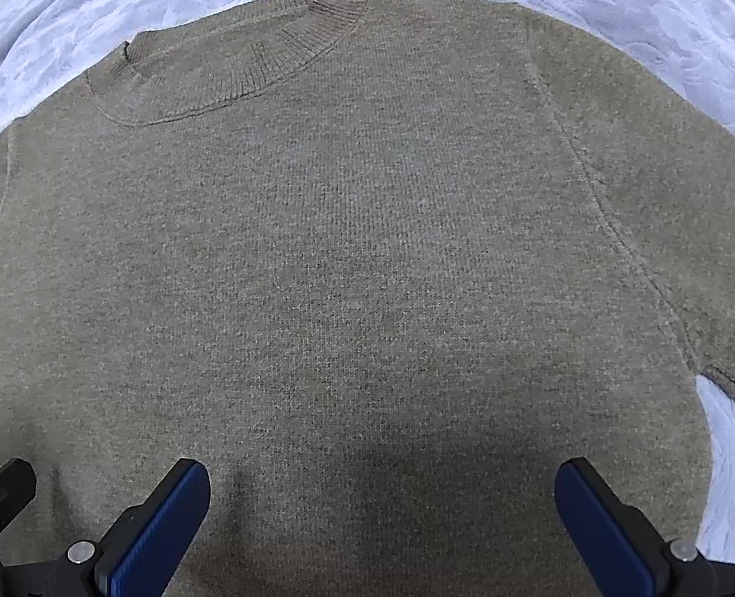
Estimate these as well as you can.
How far apart are the surface at (595, 280) and the surface at (678, 195) in real space, point to point (mm)? A rough figure will do. 73
Report the depth value at the surface at (542, 509). (in mm) A rough figure will do. 125
Tell me the distance from the camera to the surface at (178, 317). (in mm) A rough figure will do. 157
Looking at this photo, what's the depth of the surface at (595, 280) (mm)? A rough figure will do. 145
Need depth of the surface at (202, 308) from the camera. (in mm) A rough figure will do. 157
Depth reading at the surface at (678, 195) (mm)? A rough figure will do. 150
How far does the camera sit from the surface at (99, 488) (mm)? A rough figure will do. 141
Length of the straight line joining the surface at (178, 317) and the surface at (99, 488) (mm)? A rough figure will do. 88
